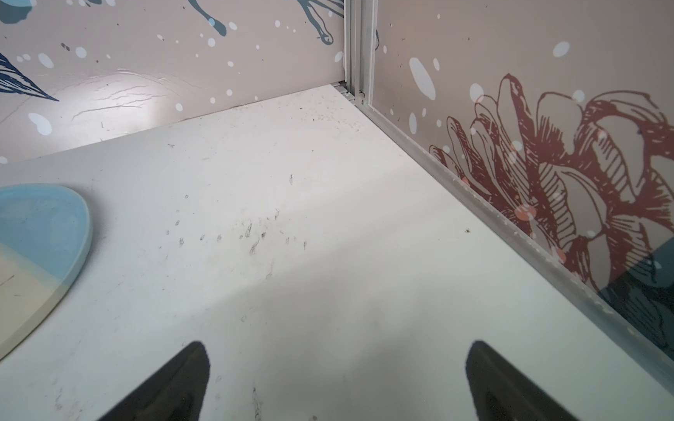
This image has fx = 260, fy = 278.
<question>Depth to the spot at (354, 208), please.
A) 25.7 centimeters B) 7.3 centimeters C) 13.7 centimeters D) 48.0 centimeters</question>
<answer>A)</answer>
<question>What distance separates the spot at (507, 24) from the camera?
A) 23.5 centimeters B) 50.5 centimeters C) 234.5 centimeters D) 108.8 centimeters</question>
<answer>A)</answer>
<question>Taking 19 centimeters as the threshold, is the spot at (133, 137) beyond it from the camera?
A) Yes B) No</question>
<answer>A)</answer>
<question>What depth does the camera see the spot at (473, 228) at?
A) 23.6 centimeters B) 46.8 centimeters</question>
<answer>A)</answer>
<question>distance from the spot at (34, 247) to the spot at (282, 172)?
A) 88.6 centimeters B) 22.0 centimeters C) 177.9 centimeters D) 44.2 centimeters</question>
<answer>B)</answer>
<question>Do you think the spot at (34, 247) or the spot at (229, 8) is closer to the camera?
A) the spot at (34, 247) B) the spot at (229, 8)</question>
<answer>A)</answer>
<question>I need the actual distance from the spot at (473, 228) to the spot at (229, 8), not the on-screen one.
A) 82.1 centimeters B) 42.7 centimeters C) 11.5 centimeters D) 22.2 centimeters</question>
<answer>B)</answer>
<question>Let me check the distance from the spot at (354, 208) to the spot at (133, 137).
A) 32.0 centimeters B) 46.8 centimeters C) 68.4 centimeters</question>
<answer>A)</answer>
